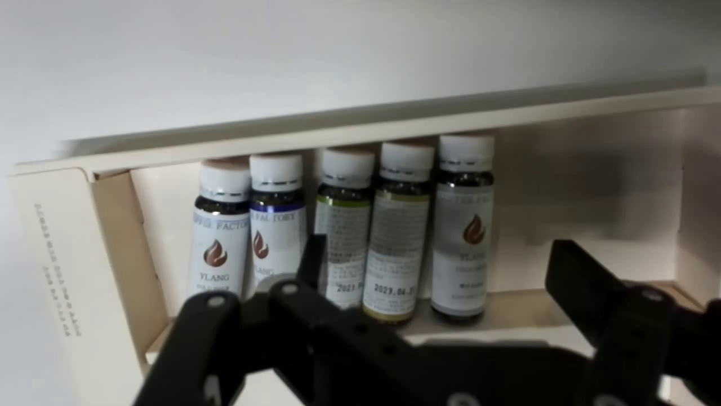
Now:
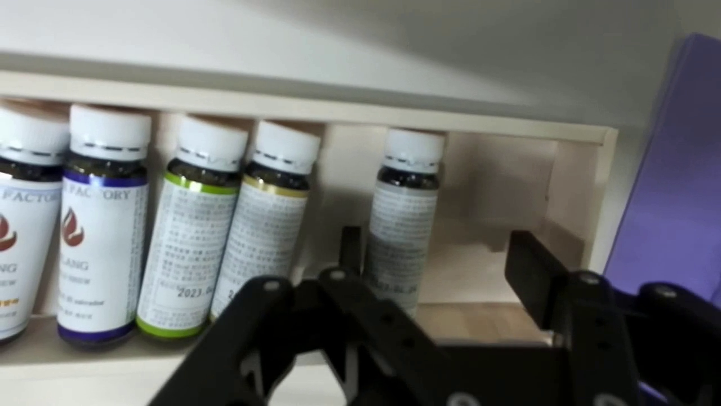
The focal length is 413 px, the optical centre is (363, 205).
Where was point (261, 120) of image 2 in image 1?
[383, 143]
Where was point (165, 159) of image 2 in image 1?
[317, 185]
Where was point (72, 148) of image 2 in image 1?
[253, 187]
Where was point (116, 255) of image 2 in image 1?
[290, 262]
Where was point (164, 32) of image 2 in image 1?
[302, 88]
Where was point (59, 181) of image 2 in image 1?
[248, 212]
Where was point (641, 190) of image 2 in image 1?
out of view
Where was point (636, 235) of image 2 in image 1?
out of view
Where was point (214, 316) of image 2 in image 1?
[366, 306]
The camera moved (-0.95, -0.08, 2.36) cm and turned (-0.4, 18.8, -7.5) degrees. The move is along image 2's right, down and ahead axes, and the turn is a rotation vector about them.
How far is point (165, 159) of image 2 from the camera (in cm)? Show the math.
In image 1: (317, 185)
Lens distortion: small
With the camera's turn undone = (317, 185) rotated by (0.4, -18.8, 7.5) degrees = (173, 164)
Shift in x = 173 - 165 = 8 px, too small to triangulate
Estimated depth ≈ 15.0 cm
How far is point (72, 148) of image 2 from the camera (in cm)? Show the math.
In image 1: (253, 187)
Lens distortion: small
With the camera's turn undone = (253, 187) rotated by (0.4, -18.8, 7.5) degrees = (92, 155)
Shift in x = 92 - 72 = 20 px
Pixels from centre = 92 - 363 = -271 px
Depth = (focal length × move right - pixels from centre × move ahead) / shift = (413 × (-0.95) - (-271) × 2.36) / 20 = (-392.35 - (-639.56)) / 20 = 247.21 / 20 = 12.4 cm
